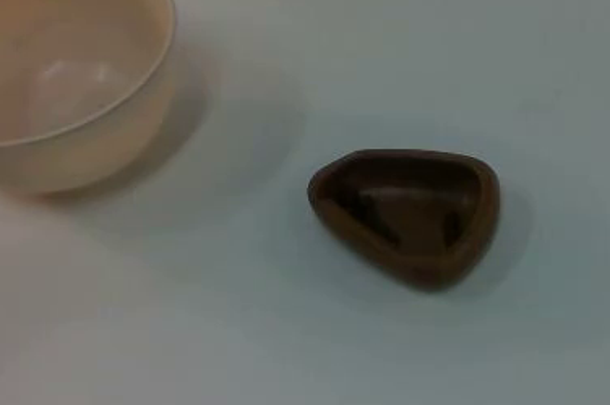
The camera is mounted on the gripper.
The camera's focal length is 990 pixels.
Question: Could you estimate how far the cup is from the camera? Answer in centimetres. Just the number.
Answer: 49.0

Question: How far off is the bowl from whoever took this picture? Answer in centimetres. Just the number.
Answer: 55.0

Question: Is the cup more than 20 centimetres in width? (Y/N)
Answer: N

Question: How far off is the bowl @ (44, 63) from the cup @ (408, 213)? Answer in centimetres. Just the number.
Answer: 22.8

